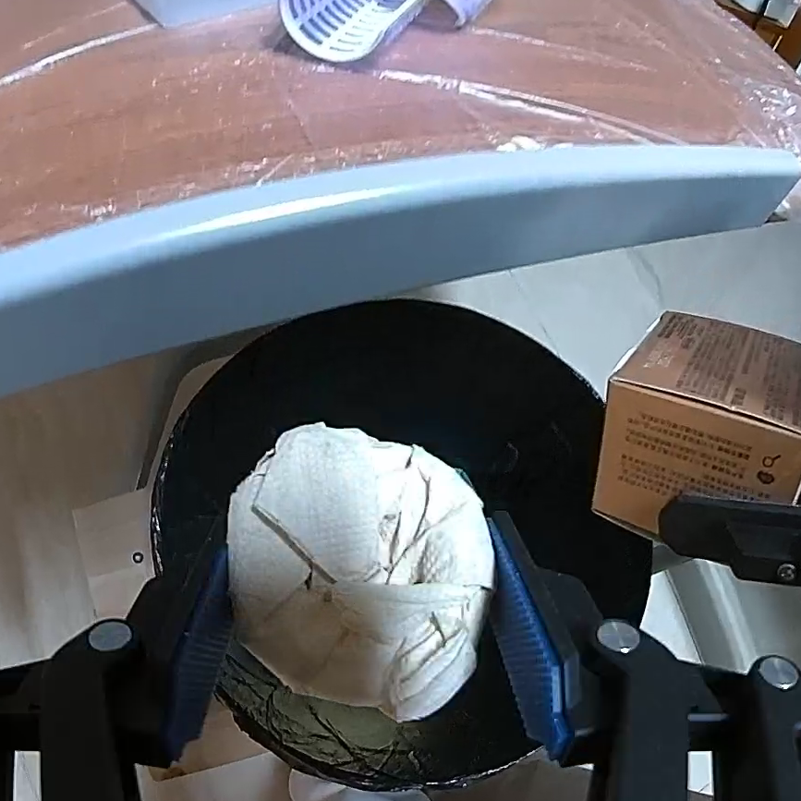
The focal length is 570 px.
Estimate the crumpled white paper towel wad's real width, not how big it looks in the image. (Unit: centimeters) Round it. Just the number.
5
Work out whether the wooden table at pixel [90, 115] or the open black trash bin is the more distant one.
open black trash bin
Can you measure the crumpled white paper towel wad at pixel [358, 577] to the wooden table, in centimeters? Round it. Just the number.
16
